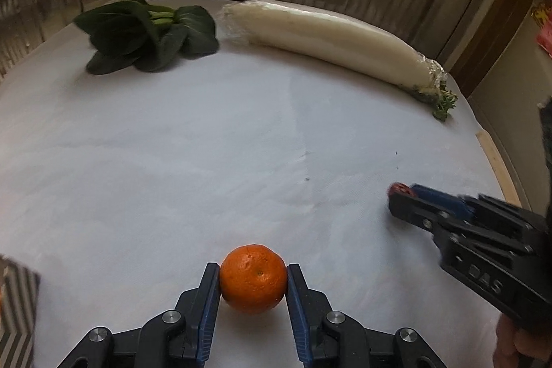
Width-wise, the orange mandarin located at [252, 284] comes in at 1.2 inches.
Given the orange mandarin located at [252, 284] and the white table cover located at [182, 176], the farther one from the lens is the white table cover.
Seen from the camera, the date located at [399, 191] lies at a depth of 6.3 inches.
